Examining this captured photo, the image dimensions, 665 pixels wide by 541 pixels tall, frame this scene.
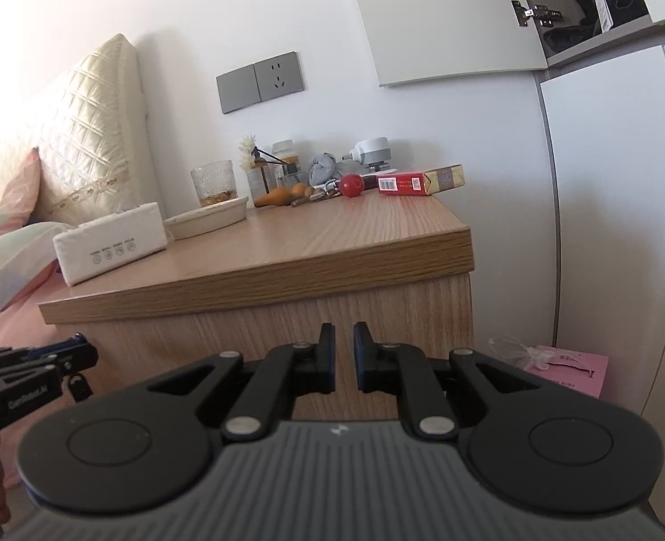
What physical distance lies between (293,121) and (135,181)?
339 millimetres

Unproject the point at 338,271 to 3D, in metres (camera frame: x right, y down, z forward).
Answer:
(0.003, 0.001, 0.182)

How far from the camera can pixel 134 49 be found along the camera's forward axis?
1.747 ft

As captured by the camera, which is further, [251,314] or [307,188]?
[307,188]

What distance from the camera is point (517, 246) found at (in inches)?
24.09

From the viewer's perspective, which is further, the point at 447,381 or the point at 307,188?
the point at 307,188

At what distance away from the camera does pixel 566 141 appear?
18.07 inches

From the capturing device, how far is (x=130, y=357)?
24.5 centimetres

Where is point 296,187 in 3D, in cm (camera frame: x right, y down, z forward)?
(-5.7, -12.9, 50.7)

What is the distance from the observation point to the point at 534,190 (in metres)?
0.568

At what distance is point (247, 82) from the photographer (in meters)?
0.565

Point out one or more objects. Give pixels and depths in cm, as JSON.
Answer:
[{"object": "red ball", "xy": [351, 185], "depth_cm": 39.4}, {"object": "white wardrobe", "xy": [611, 198], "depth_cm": 36.8}, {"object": "white tissue pack", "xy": [111, 247], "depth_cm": 30.6}, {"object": "red box", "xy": [418, 181], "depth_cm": 28.8}, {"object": "pink bag", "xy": [576, 372], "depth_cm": 42.2}, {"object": "shallow dish", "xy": [207, 218], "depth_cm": 40.2}]

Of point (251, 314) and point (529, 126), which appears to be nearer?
point (251, 314)

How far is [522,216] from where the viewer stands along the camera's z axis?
58.9cm

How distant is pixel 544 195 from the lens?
566 mm

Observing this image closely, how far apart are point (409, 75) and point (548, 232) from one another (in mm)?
429

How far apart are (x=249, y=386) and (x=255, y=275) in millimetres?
122

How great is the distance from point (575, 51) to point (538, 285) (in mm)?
493
